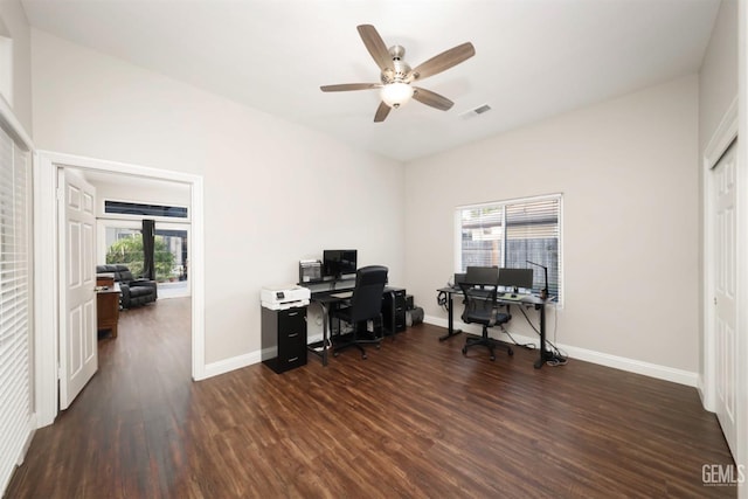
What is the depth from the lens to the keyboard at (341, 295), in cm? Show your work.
Edges: (330, 296), (353, 293)
Physical size across the line of sight ≈ 31.8 cm
Apparent size = sqrt((353 - 330)^2 + (296 - 293)^2) = 23 px
Focal length ≈ 280 px
Distance = focal length * physical size / apparent size = 280 * 31.8 / 23 = 387.1 cm
